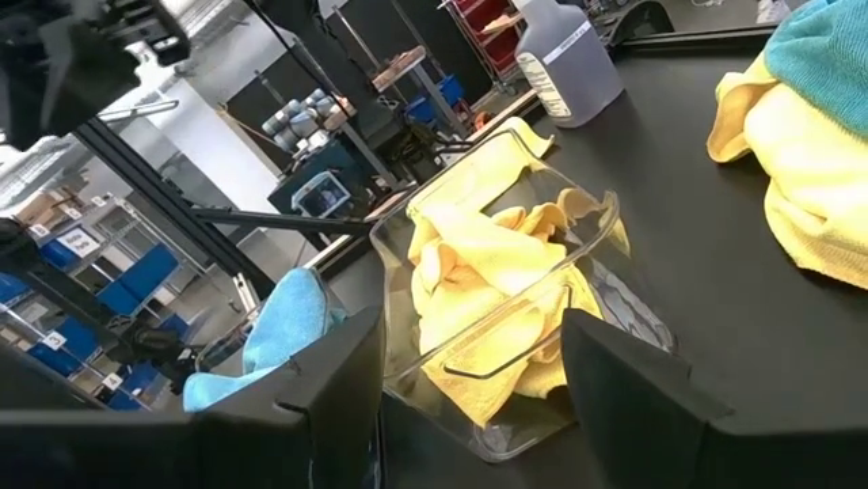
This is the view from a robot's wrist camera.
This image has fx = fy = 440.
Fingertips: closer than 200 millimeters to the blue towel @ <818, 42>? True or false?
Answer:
False.
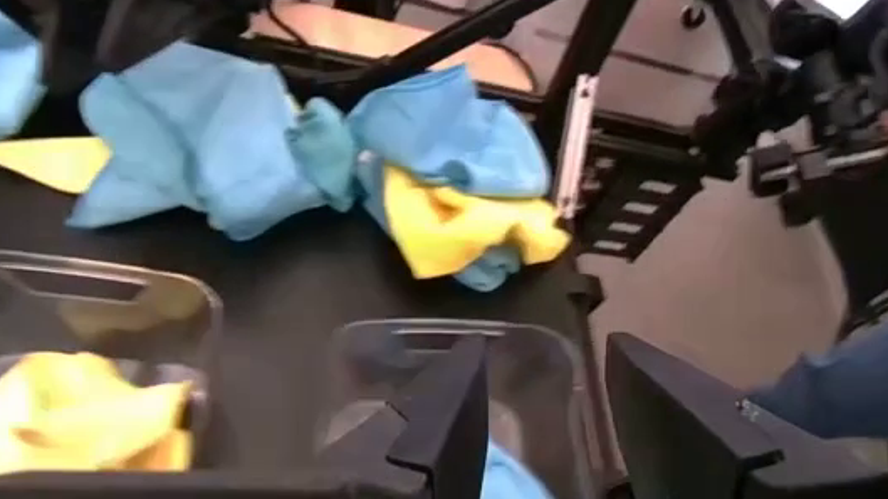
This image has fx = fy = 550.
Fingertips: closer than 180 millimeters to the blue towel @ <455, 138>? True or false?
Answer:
False.
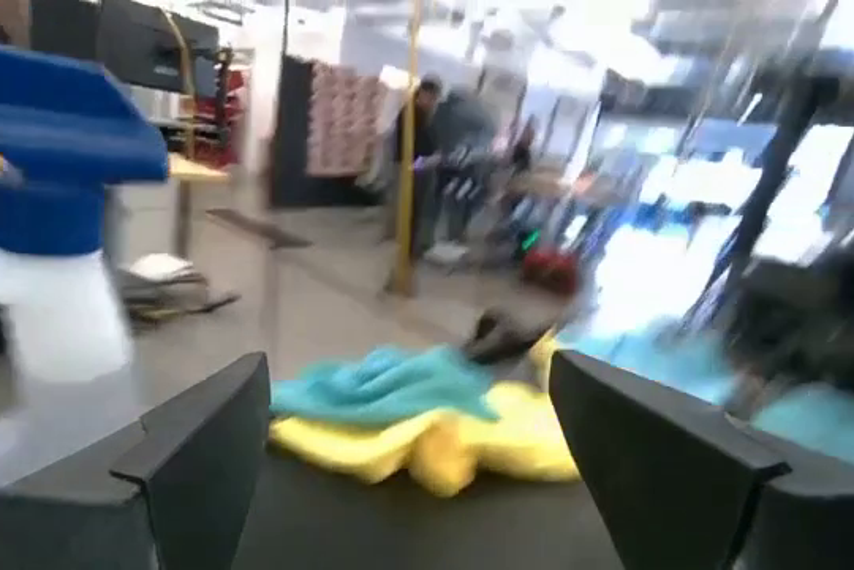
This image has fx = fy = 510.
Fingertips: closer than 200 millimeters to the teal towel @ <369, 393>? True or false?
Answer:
False.
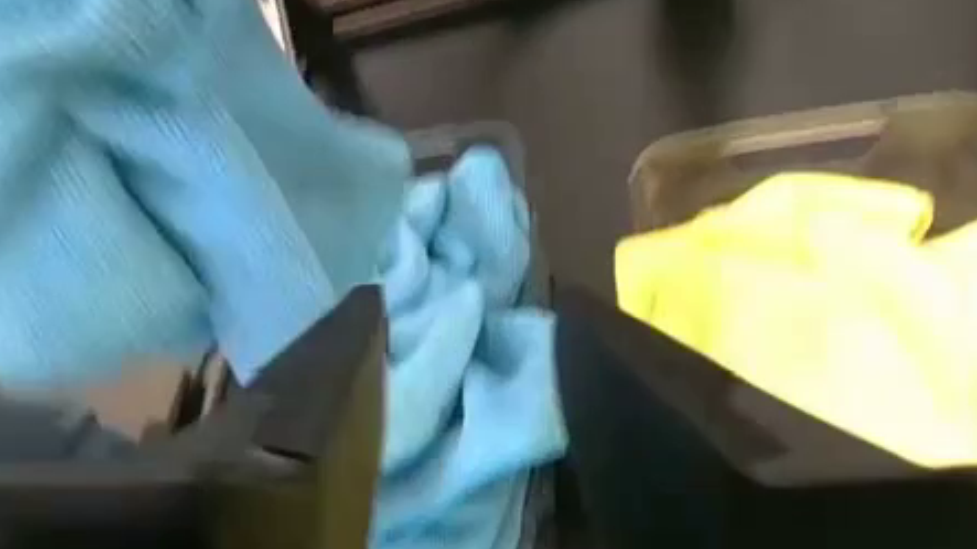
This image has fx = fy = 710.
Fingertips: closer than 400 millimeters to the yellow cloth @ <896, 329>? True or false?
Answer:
True.
